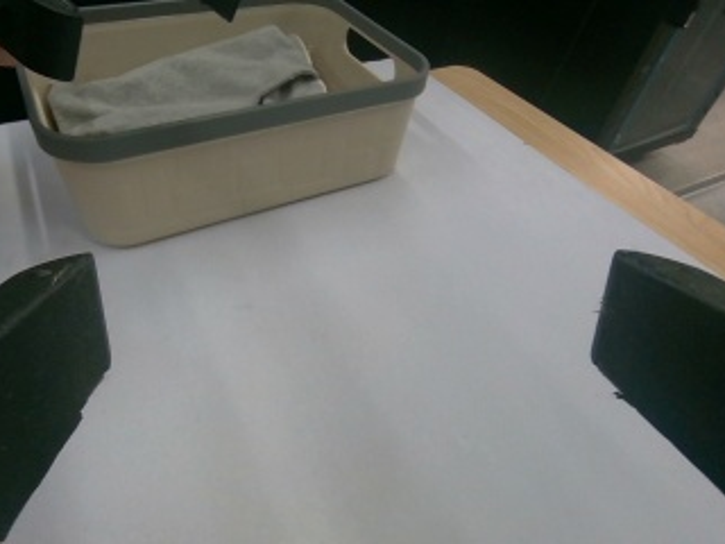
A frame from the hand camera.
The grey cloth at pixel (184, 73) sits 405 mm from the camera.
Between the spot at pixel (94, 347) and the spot at pixel (107, 107), the one that comes first in depth is the spot at pixel (94, 347).
As far as I can tell, the spot at pixel (519, 82) is 1451 mm from the camera.
The spot at pixel (350, 490) sits 234 mm from the camera.
From where the picture was taken, the spot at pixel (223, 230) is about 344 mm away.
From the lens, the spot at pixel (291, 132) is about 319 mm away.
